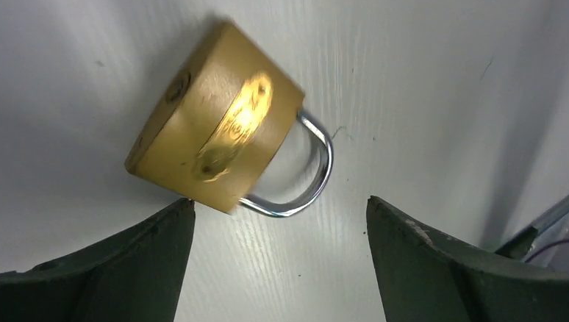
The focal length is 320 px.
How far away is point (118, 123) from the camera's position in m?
0.12

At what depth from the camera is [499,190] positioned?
0.36 m

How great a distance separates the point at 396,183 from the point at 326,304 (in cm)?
12.2

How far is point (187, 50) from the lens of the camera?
0.12m

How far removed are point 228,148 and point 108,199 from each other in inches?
2.26

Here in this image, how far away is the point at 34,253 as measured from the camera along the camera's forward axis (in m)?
0.13

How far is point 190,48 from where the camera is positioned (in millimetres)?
121

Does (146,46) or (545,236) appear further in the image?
(545,236)

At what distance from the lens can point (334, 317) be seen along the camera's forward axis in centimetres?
29.3

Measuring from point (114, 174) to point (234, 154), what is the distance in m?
0.05

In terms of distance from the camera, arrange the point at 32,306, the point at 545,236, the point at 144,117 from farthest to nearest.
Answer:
the point at 545,236
the point at 144,117
the point at 32,306

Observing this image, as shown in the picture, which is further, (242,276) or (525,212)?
(525,212)

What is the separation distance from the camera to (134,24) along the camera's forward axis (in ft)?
0.35

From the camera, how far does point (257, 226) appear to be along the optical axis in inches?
7.28

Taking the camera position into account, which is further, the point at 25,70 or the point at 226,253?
the point at 226,253

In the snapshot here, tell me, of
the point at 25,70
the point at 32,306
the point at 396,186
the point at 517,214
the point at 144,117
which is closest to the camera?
the point at 32,306

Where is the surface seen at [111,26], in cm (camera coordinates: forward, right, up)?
(10.5, -5.8, 4.5)

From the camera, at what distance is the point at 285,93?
128mm

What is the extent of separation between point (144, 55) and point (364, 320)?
1.081 feet

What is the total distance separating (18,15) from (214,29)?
0.06m

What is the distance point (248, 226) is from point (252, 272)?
40mm

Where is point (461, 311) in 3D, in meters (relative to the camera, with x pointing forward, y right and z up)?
(0.069, 0.039, -0.033)

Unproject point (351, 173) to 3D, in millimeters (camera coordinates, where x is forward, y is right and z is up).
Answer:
(206, 43, -8)
